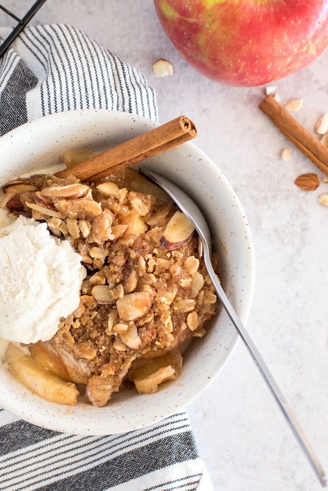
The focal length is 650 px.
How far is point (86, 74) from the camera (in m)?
0.365
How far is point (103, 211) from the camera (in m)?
0.310
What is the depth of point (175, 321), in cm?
31.8
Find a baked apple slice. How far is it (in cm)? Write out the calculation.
Position in the image: (39, 378)
Opposite edges: (5, 354), (75, 403)
Span in the image = √((75 − 5)² + (403 − 354)²) = 85 px
Physical span ≈ 4.2 cm
Distance = focal length × physical span ÷ span in the image = 650 × 4.2 ÷ 85 = 32.1 cm
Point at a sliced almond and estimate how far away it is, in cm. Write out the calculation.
Position in the image: (65, 191)
Opposite edges: (41, 194), (88, 189)
Span in the image = √((88 − 41)² + (194 − 189)²) = 47 px
Physical span ≈ 2.2 cm
Distance = focal length × physical span ÷ span in the image = 650 × 2.2 ÷ 47 = 30.4 cm
